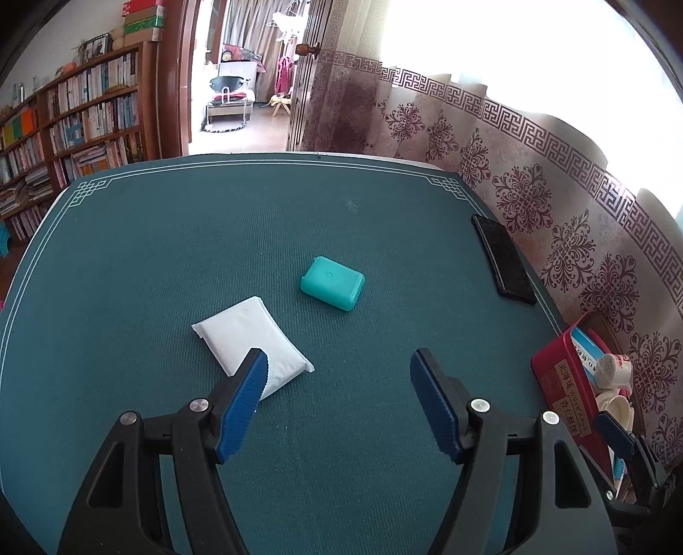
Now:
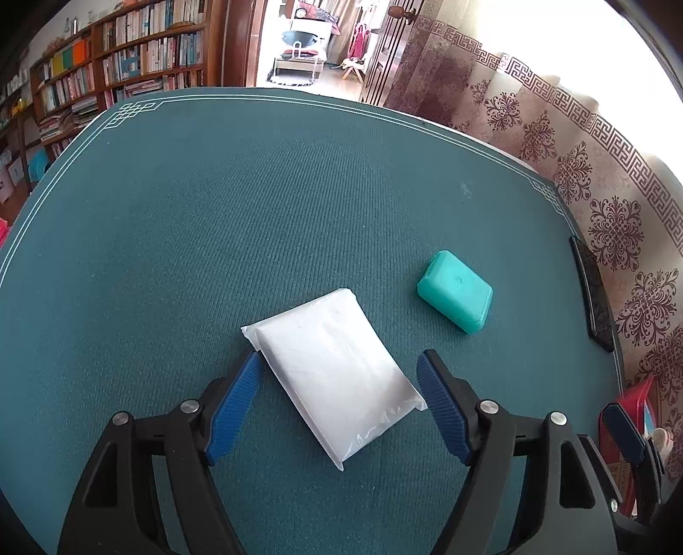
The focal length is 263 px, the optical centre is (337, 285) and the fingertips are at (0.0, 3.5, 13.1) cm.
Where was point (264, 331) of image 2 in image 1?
[204, 326]
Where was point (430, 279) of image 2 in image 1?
[306, 278]
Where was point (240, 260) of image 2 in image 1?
[181, 291]
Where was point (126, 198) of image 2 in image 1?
[98, 263]
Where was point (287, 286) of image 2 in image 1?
[212, 301]
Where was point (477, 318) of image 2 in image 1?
[349, 298]
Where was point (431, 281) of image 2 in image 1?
[306, 280]
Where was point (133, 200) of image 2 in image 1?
[102, 263]
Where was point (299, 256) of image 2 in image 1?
[218, 282]
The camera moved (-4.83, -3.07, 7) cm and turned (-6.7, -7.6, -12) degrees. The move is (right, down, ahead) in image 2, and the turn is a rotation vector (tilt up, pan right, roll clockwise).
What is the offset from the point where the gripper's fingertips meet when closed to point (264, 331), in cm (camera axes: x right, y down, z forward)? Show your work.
Same point in image 1: (204, 326)
Lens distortion: large, but it has little effect on this depth
Corrected for the turn = (204, 326) rotated by (6.7, 7.6, 12) degrees = (244, 270)
Shift in y = 270 − 331 = -61 px
Pixels from centre = 270 − 285 = -15 px
Depth = (focal length × move down − pixels from centre × move ahead) / shift = (263 × (-3.07) − (-15) × 7) / (-61) = (-807.41 − (-105)) / (-61) = -702.41 / (-61) = 11.5 cm
Right of the camera = (x − centre x) × depth / focal length = (264 − 337) × 11.5 / 263 = -3.2 cm
Down from the camera = (y − centre y) × depth / focal length = (331 − 285) × 11.5 / 263 = 2.0 cm
From the fingertips = (right, down, depth) − fingertips = (-3.2, 2.0, 11.5) − (0.0, 3.5, 13.1) = (-3.2, -1.5, -1.6) cm
Would the fingertips close on that exact spot? maybe
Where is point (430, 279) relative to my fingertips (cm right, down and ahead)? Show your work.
Same point in image 1: (306, 278)
Lens distortion: small
Corrected for the turn = (306, 278) rotated by (6.7, 7.6, 12) degrees = (346, 245)
Shift in x = 346 − 430 = -84 px
Pixels from centre = 346 − 337 = 9 px
Depth = (focal length × move right − pixels from centre × move ahead) / shift = (263 × (-4.83) − 9 × 7) / (-84) = (-1270.29 − 63) / (-84) = -1333.29 / (-84) = 15.9 cm
Right of the camera ≈ 5.9 cm
Down from the camera ≈ -0.4 cm
From the fingertips = (right, down, depth) − fingertips = (5.9, -0.4, 15.9) − (0.0, 3.5, 13.1) = (5.9, -3.9, 2.8) cm
Would the fingertips close on that exact spot? no
